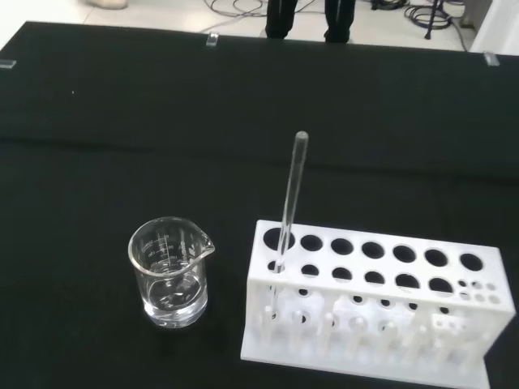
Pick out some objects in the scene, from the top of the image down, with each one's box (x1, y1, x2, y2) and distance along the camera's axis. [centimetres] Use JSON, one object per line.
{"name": "black cable", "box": [203, 0, 324, 18], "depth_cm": 262.4}
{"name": "black cable", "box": [404, 6, 468, 52], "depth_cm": 263.4}
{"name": "glass stirring rod", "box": [271, 131, 309, 314], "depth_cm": 32.4}
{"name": "clear glass beaker", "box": [128, 217, 215, 328], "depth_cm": 49.8}
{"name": "white test tube rack", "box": [241, 220, 515, 389], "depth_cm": 43.7}

